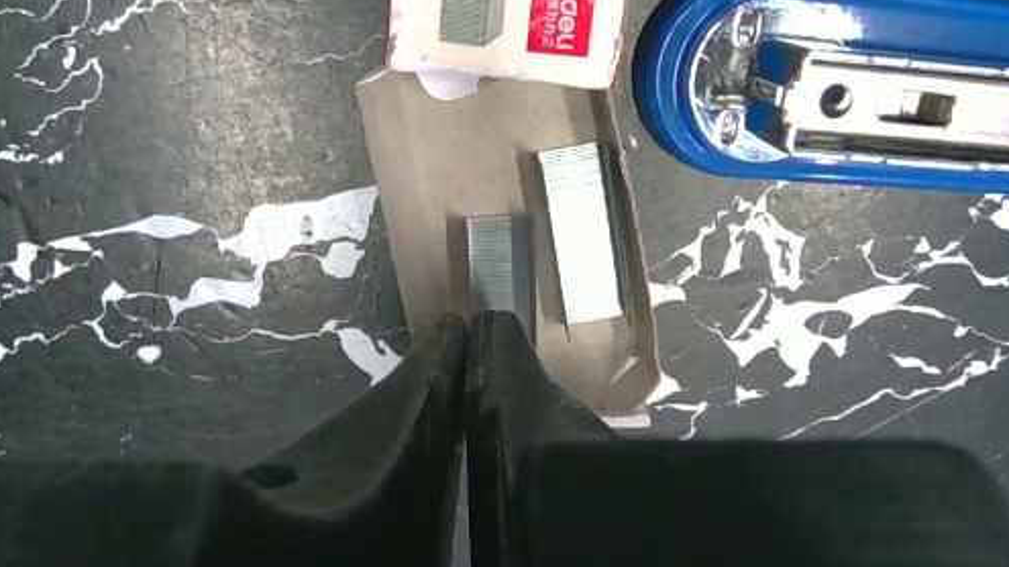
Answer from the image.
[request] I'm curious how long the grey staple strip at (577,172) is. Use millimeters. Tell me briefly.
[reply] The estimate for the length of the grey staple strip at (577,172) is 33 mm.
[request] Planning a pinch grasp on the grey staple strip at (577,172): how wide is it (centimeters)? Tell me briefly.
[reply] The physical width of the grey staple strip at (577,172) comes out to 1.1 cm.
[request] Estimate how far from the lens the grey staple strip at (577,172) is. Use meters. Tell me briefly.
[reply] The grey staple strip at (577,172) appears at a camera distance of 0.146 m.
